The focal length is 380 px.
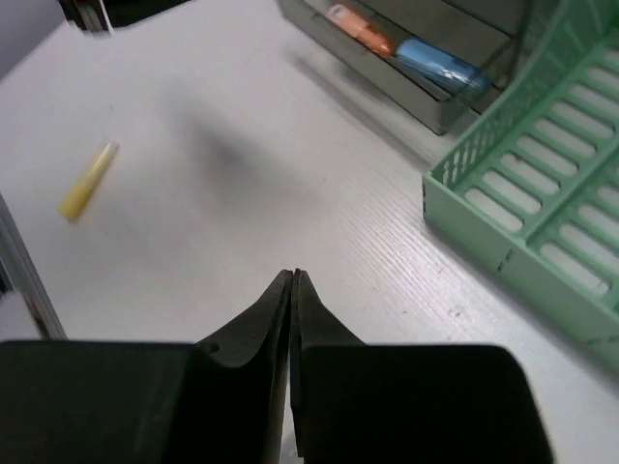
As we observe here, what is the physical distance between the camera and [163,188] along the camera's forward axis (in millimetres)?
466

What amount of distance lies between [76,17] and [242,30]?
12.94 inches

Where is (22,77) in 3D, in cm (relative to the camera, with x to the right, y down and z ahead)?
(-48.5, -27.0, 63.3)

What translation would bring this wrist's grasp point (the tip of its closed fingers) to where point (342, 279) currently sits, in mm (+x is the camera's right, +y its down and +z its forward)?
(38, 24, 217)

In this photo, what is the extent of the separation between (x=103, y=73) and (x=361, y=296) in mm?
525

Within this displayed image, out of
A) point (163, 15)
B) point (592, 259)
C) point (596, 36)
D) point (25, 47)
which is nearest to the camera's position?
point (592, 259)

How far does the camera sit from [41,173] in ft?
1.78

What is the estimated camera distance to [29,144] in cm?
57.2

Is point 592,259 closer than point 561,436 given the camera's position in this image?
No

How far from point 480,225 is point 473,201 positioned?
0.09 meters

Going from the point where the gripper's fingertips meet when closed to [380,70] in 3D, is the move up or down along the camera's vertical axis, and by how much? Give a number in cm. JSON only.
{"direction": "up", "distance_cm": 16.0}

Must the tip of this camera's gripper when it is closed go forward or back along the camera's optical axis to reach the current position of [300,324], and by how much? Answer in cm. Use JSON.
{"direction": "back", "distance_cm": 5.8}

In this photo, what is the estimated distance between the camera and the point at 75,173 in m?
0.52

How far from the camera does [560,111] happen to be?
35.6 cm

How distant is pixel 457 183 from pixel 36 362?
367mm

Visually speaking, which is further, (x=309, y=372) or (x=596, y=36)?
(x=596, y=36)

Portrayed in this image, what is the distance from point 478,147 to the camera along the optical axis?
325 mm

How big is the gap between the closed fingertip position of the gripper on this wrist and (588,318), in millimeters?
219

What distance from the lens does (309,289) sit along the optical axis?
12.3 centimetres

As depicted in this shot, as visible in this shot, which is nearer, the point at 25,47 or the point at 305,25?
the point at 305,25

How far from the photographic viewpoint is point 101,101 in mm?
555

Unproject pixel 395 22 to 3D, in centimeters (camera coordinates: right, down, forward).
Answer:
(8.4, -21.3, 37.2)

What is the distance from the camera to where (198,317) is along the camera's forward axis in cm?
39.8

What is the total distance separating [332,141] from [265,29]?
0.21 metres

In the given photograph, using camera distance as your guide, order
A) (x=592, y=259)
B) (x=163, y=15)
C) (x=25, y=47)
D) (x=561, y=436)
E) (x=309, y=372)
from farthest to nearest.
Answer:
(x=25, y=47) > (x=163, y=15) > (x=592, y=259) > (x=561, y=436) > (x=309, y=372)

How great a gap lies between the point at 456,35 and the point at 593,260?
22.0 centimetres

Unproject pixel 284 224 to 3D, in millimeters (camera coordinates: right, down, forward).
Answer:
(-27, -14, 403)
